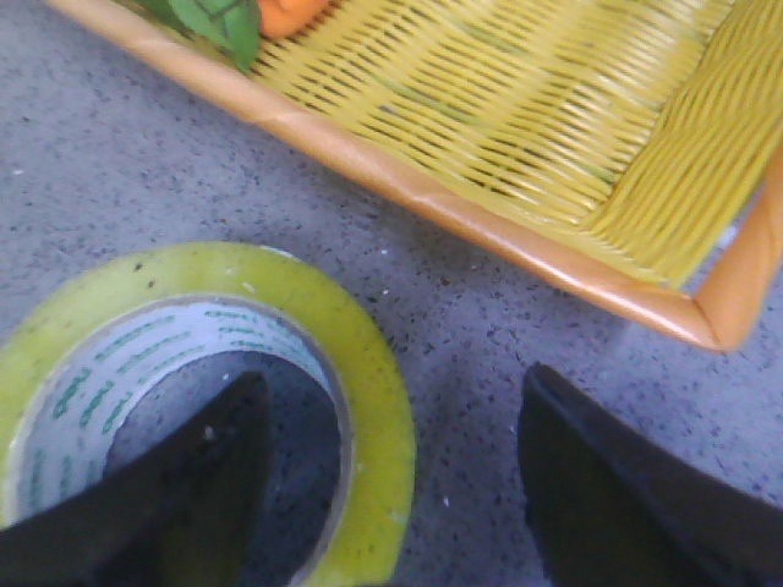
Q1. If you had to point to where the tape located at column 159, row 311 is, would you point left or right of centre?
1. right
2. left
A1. 2

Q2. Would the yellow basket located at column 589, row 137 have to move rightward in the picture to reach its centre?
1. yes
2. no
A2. 2

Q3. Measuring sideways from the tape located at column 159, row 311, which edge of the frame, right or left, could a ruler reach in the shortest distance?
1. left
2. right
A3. 1

